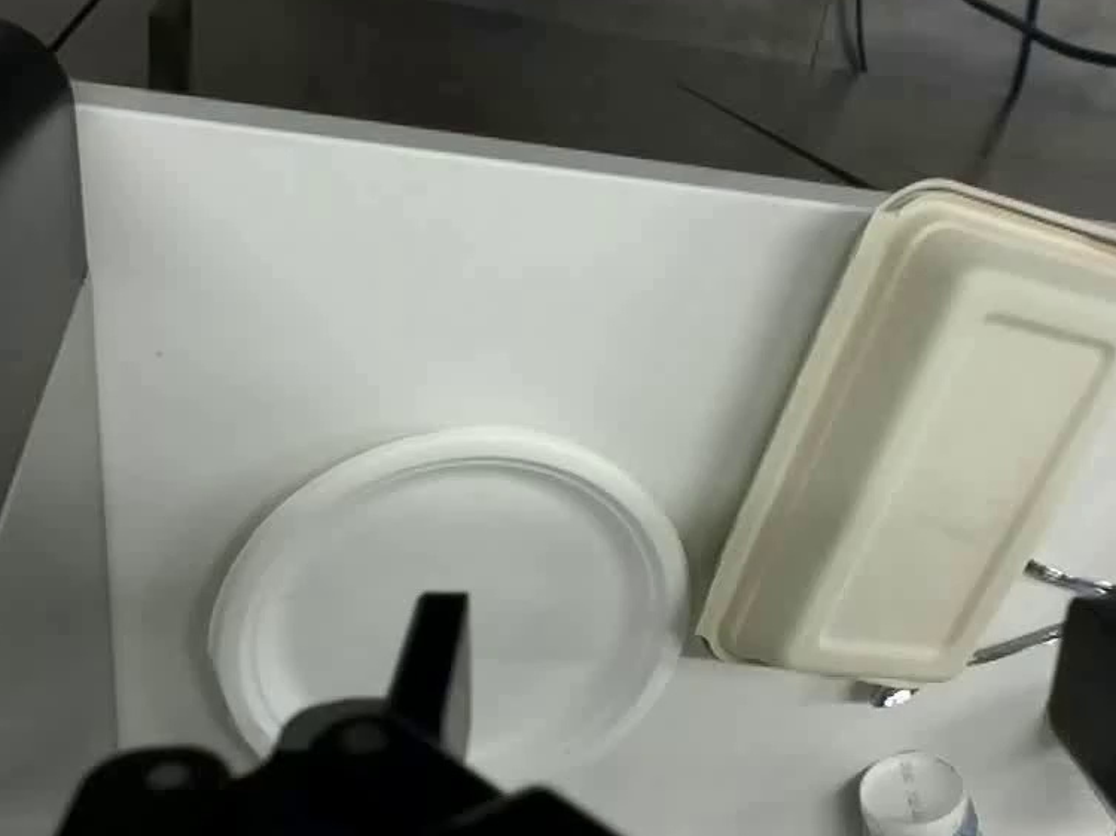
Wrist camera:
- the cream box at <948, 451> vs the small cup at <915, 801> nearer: cream box
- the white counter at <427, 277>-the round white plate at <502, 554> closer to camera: white counter
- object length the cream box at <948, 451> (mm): 218
